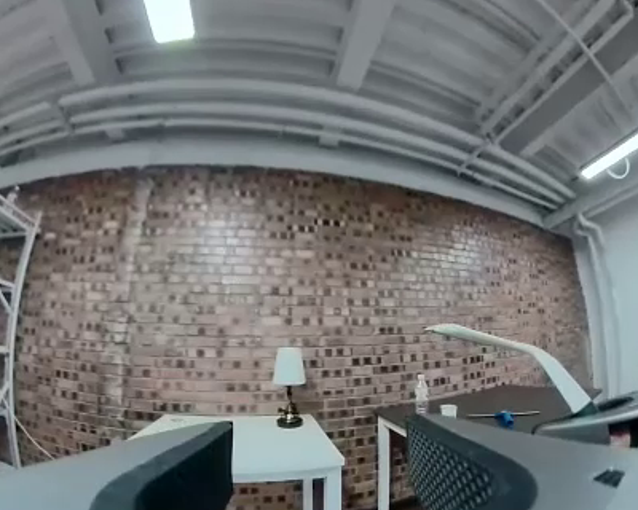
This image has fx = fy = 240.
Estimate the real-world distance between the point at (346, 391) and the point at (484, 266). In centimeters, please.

161.6 cm

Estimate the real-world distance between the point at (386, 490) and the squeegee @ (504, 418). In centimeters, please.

84.6 cm

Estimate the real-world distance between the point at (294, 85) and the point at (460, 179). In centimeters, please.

179.3 cm

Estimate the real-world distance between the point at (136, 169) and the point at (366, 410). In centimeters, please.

226.7 cm

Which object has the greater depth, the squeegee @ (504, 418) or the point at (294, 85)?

The point at (294, 85) is further.

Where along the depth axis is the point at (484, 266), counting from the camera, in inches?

It's 74.4 in away.

